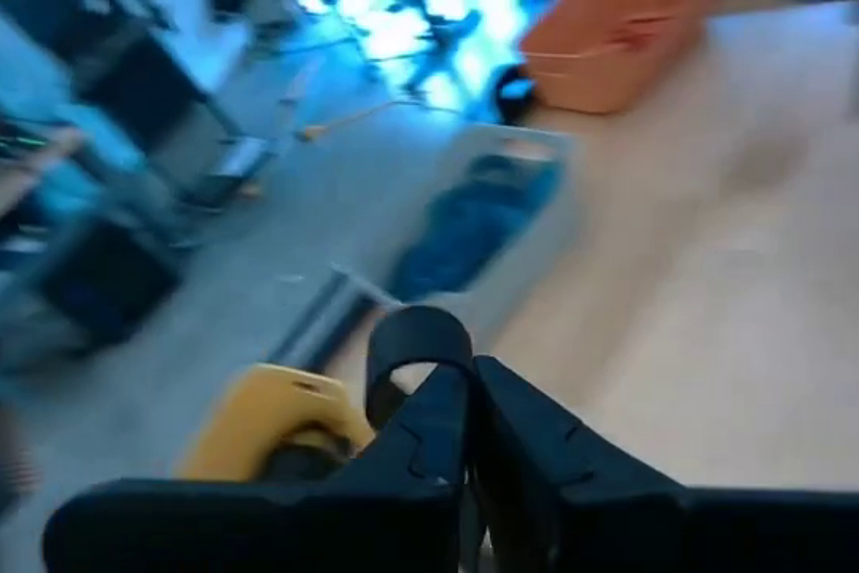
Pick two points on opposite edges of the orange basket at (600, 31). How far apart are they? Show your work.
True size ≈ 15.4 cm
Edges: (524, 56), (680, 56)
Apparent size = 680 − 524 = 156 px
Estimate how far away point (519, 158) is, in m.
0.48
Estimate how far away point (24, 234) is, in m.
2.58
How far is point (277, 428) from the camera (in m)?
0.43
